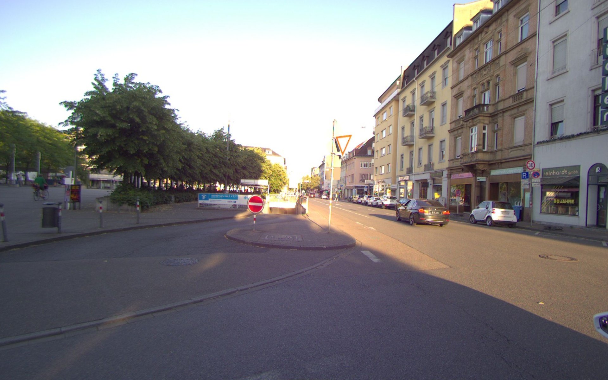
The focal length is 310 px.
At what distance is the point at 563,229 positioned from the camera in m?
16.1

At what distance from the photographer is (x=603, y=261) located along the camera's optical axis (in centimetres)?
759

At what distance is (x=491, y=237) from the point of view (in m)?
11.7

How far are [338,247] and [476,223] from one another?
1342cm

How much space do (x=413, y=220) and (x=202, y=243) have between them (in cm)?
1110

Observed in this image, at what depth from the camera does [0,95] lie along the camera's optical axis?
1419 inches

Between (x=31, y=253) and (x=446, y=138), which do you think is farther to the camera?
(x=446, y=138)

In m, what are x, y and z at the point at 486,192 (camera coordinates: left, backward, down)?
(-15.01, -25.99, 0.00)

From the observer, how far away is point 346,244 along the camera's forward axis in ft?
30.3

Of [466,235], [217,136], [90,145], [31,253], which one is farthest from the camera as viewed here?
[217,136]

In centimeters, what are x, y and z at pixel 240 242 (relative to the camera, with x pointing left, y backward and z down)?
(190, -897, 138)

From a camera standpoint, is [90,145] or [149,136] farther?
[149,136]

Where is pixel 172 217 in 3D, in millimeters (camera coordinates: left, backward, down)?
(6371, -14876, 1137)

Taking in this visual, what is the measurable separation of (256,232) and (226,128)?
31.8 meters

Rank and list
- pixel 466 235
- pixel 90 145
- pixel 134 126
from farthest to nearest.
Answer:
1. pixel 134 126
2. pixel 90 145
3. pixel 466 235

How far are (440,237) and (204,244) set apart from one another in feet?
26.8

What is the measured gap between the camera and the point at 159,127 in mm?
17780

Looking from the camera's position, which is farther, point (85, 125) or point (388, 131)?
point (388, 131)

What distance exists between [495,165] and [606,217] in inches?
368

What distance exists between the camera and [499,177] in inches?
963

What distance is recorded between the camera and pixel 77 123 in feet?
49.2

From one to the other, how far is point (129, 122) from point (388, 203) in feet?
97.4

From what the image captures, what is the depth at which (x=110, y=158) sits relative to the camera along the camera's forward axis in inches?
650
